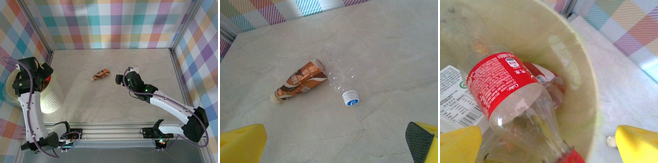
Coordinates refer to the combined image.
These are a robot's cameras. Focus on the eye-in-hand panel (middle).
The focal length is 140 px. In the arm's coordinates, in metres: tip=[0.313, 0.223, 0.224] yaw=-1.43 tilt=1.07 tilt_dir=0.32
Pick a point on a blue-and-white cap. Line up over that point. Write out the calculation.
Blue-and-white cap: pixel (350, 97)
Where the gripper would land: (372, 154)
Gap right in the image ≈ -0.022 m
Gap up in the image ≈ 0.098 m
Image right, in the arm's axes = (cos(yaw), sin(yaw)) = (cos(-1.43), sin(-1.43)) = (0.140, -0.990)
Image up, in the arm's axes = (-sin(yaw), cos(yaw)) = (0.990, 0.140)
Move = gap right * image right + gap up * image up = -0.022 * (0.140, -0.990) + 0.098 * (0.990, 0.140) = (0.094, 0.035) m
New position = tip + move = (0.313, 0.223) + (0.094, 0.035) = (0.407, 0.258) m
Length of the move = sqrt(0.094^2 + 0.035^2) = 0.100 m
Lined up already (within 0.02 m)? 0.100 >= 0.02, so no
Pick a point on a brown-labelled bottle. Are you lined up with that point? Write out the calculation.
Brown-labelled bottle: pixel (301, 82)
Where the gripper would land: (372, 154)
Gap right in the image ≈ -0.137 m
Gap up in the image ≈ 0.154 m
Image right, in the arm's axes = (cos(yaw), sin(yaw)) = (cos(-1.43), sin(-1.43)) = (0.140, -0.990)
Image up, in the arm's axes = (-sin(yaw), cos(yaw)) = (0.990, 0.140)
Move = gap right * image right + gap up * image up = -0.137 * (0.140, -0.990) + 0.154 * (0.990, 0.140) = (0.133, 0.157) m
New position = tip + move = (0.313, 0.223) + (0.133, 0.157) = (0.446, 0.380) m
Length of the move = sqrt(0.133^2 + 0.157^2) = 0.206 m
Lined up (within 0.02 m)? 0.206 >= 0.02, so no
